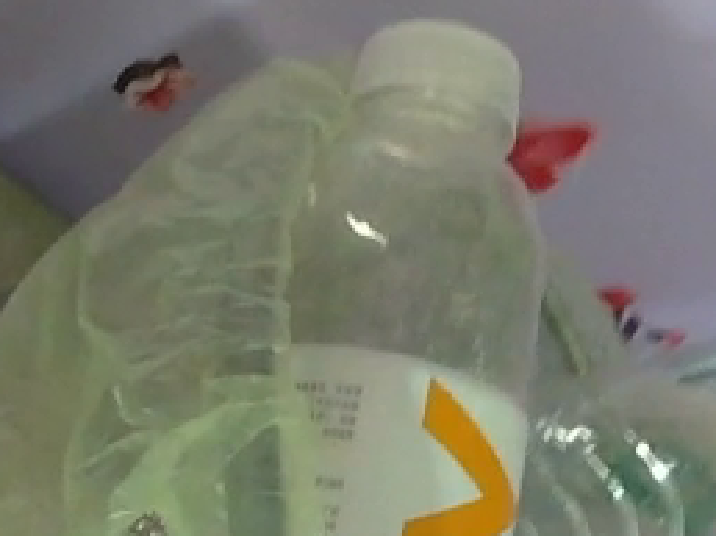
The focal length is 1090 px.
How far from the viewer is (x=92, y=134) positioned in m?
0.59

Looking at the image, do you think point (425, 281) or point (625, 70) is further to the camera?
point (625, 70)

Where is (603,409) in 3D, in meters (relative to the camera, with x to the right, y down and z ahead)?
(0.067, 0.039, 0.310)

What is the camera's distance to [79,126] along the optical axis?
0.59 metres

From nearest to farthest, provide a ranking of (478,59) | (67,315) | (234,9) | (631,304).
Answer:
1. (67,315)
2. (478,59)
3. (234,9)
4. (631,304)

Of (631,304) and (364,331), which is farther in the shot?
(631,304)

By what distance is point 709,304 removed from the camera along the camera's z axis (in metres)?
0.78

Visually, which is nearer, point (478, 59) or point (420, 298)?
point (420, 298)

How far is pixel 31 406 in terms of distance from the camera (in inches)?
8.08

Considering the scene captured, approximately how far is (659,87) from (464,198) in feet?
1.30

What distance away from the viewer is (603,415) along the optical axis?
1.012ft

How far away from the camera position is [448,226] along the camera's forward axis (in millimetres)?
234

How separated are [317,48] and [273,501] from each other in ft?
1.33

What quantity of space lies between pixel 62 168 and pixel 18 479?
1.450 ft

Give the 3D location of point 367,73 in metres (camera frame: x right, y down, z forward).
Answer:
(0.002, -0.045, 0.254)

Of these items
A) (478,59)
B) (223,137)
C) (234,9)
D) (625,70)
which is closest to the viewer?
(223,137)

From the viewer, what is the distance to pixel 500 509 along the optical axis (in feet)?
0.72

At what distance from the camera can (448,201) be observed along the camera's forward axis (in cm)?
23.8

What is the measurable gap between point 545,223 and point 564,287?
0.31 m

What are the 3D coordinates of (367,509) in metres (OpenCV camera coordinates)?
(0.001, 0.044, 0.202)

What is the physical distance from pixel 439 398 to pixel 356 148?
0.06 metres

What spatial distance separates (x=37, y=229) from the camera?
597mm

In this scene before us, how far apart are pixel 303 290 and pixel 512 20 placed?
37.3 centimetres
